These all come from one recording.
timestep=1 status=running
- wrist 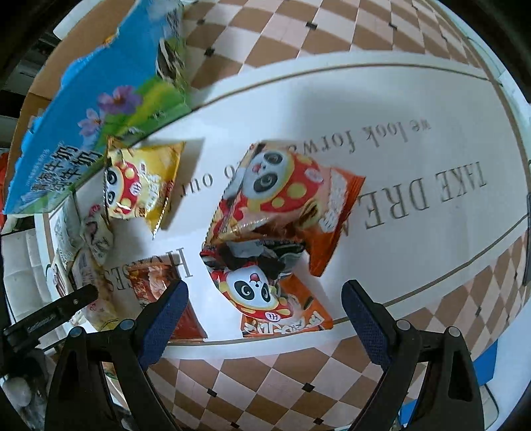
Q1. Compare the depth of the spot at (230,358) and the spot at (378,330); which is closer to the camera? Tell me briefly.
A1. The spot at (378,330), by the look of it.

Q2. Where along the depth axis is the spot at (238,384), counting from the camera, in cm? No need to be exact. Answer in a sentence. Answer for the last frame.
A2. It's roughly 22 cm from the lens.

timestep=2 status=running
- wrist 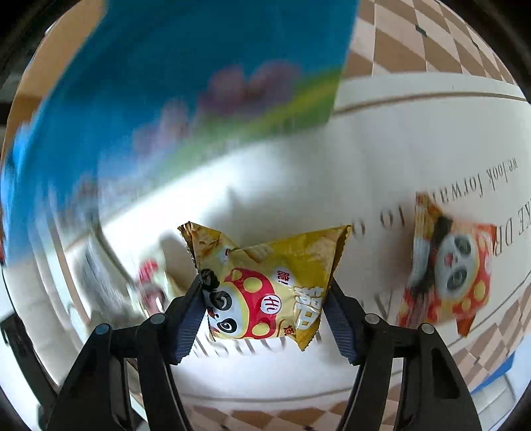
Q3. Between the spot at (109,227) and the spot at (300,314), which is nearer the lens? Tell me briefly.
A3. Closer: the spot at (300,314)

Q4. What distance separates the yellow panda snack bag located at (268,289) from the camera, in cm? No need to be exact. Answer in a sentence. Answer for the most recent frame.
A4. That's 9 cm.

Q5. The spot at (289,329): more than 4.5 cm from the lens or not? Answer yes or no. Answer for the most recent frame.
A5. yes

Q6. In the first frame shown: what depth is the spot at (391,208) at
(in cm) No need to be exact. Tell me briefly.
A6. Close to 17 cm.

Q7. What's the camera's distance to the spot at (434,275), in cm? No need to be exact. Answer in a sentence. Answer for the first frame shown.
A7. I'd say 17 cm.

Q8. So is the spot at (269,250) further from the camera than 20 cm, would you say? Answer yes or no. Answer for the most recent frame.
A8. no

